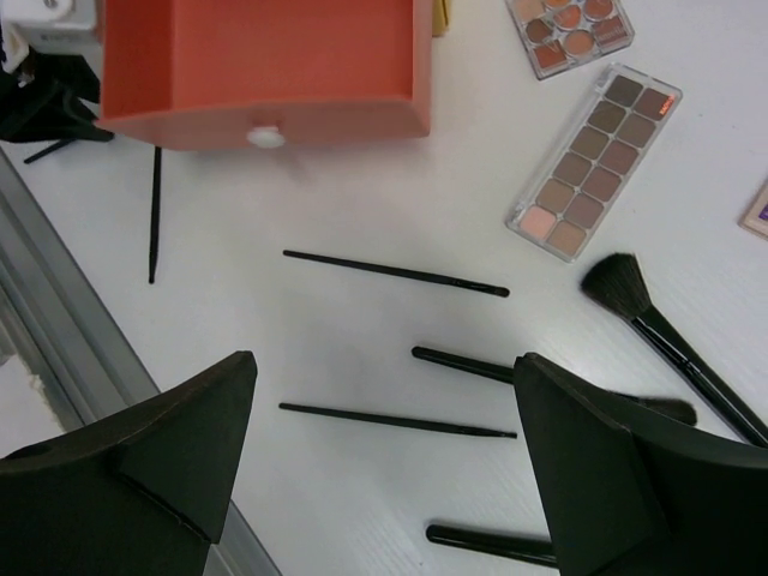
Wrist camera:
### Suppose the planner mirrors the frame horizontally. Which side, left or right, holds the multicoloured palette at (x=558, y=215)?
left

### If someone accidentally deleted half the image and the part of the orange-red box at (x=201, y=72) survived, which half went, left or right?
right

